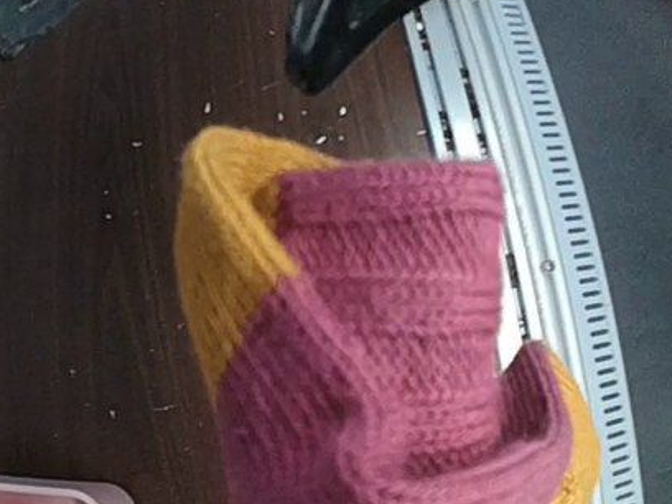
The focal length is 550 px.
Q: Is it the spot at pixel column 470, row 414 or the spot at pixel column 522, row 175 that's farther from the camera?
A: The spot at pixel column 522, row 175.
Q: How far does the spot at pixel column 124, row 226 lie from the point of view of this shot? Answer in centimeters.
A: 43.7 cm.
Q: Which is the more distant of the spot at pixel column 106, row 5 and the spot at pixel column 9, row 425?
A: The spot at pixel column 106, row 5.
